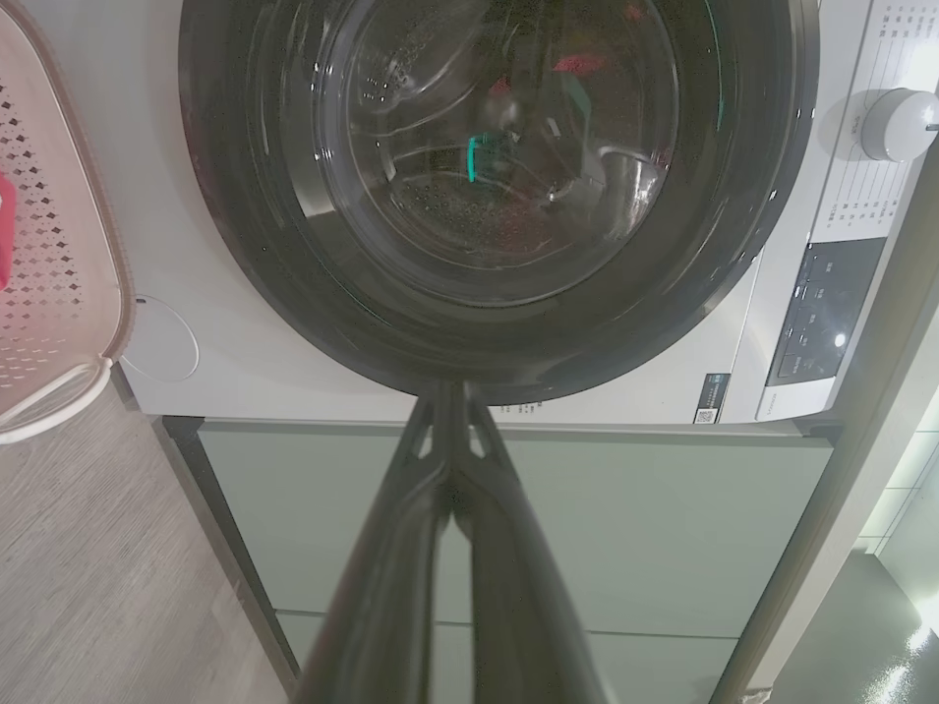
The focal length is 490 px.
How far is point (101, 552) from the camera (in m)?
0.597
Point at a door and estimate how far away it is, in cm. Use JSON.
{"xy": [721, 243], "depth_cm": 40.8}
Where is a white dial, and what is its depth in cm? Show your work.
Pixel: (898, 125)
Edges: (896, 161), (905, 89)
Size in pixels = √((905 - 896)² + (161 - 89)²) = 73 px
Physical size ≈ 5.5 cm
Depth = focal length × physical size / size in pixels = 490 × 5.5 / 73 = 36.9 cm
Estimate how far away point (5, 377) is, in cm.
38.9
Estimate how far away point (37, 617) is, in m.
0.506
